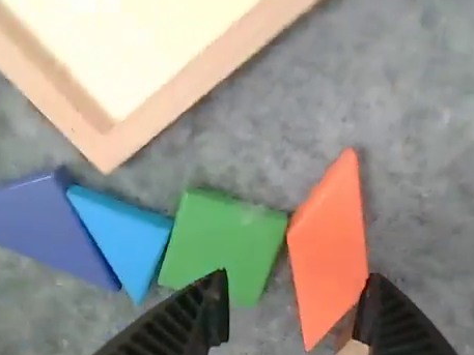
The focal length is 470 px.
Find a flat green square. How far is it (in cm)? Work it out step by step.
Pixel: (224, 243)
Edges: (171, 233), (276, 262)
Size in pixels = sqrt((276 - 171)**2 + (262 - 233)**2) = 109 px
True size ~ 3.6 cm
Depth = focal length * true size / size in pixels = 470 * 3.6 / 109 = 15.5 cm
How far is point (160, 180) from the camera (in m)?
0.16
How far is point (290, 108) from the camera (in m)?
0.15
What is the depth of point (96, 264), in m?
0.16
